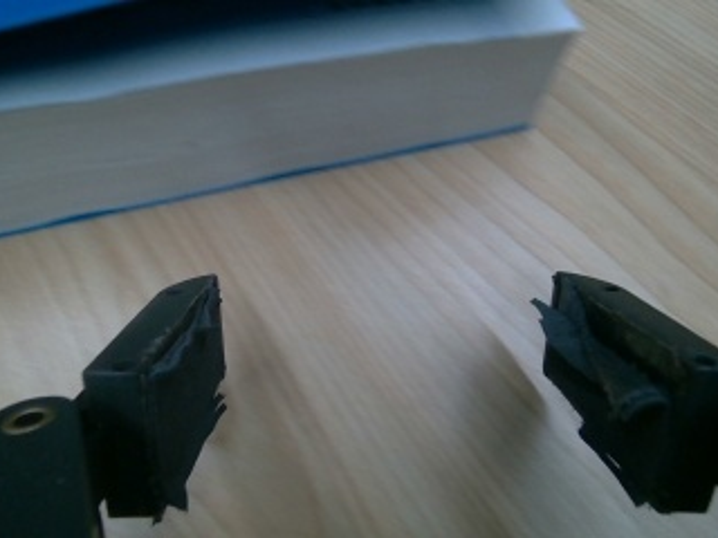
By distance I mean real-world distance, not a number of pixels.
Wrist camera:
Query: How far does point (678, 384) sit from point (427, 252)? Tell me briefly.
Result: Roughly 0.067 metres in a straight line.
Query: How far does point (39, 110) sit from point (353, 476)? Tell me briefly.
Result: Roughly 0.100 metres in a straight line.
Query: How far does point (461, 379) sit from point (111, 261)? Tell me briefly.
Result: Roughly 0.088 metres in a straight line.
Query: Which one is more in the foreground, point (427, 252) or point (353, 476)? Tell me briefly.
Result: point (353, 476)
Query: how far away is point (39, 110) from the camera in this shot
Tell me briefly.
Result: 0.098 metres or so.
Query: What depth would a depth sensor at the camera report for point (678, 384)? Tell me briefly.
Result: It's 0.065 metres away.
